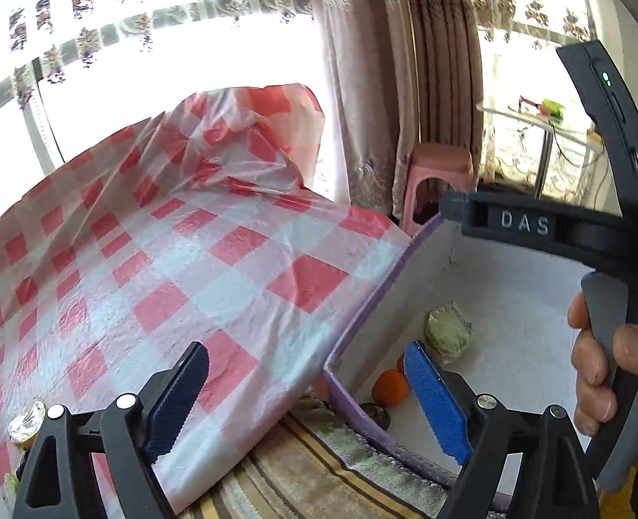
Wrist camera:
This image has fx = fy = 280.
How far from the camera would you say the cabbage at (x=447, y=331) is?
27 cm
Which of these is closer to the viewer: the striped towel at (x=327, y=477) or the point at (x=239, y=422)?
The striped towel at (x=327, y=477)
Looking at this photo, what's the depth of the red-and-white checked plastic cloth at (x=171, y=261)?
31 cm
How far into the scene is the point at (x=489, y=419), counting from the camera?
6 cm
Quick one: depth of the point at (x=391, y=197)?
123 cm
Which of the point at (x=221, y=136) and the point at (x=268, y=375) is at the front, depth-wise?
The point at (x=268, y=375)
